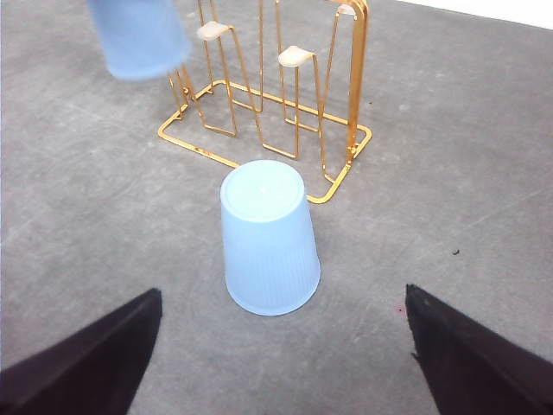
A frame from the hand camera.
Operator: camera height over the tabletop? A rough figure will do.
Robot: approximately 298 mm
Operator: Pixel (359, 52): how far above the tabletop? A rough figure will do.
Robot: approximately 129 mm
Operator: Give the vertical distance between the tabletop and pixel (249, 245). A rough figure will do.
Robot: approximately 82 mm
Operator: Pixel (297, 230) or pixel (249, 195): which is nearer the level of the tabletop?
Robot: pixel (297, 230)
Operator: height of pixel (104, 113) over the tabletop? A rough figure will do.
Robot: approximately 0 mm
